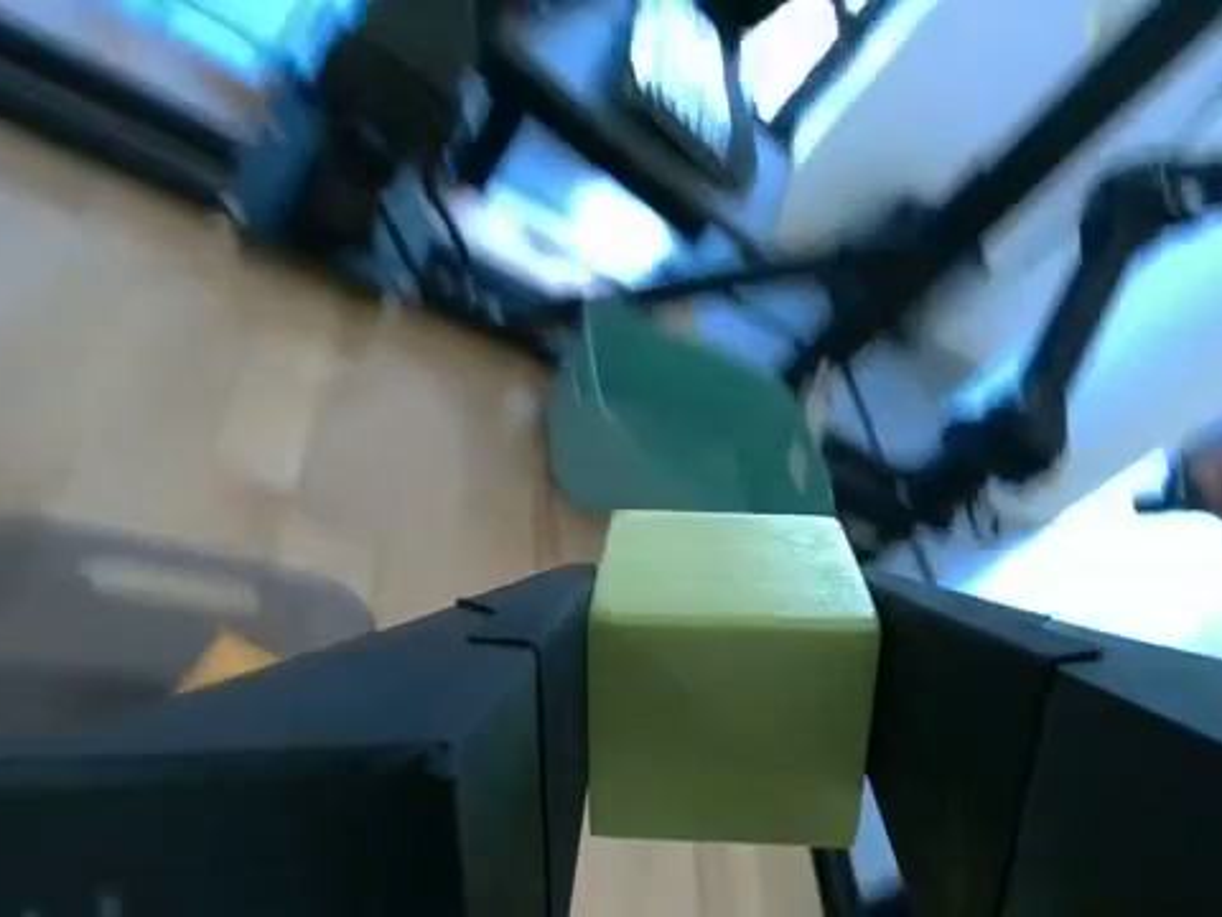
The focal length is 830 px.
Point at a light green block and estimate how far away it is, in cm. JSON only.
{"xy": [734, 622], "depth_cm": 9.4}
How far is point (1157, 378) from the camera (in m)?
2.637
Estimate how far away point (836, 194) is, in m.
2.593
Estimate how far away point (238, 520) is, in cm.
40.2
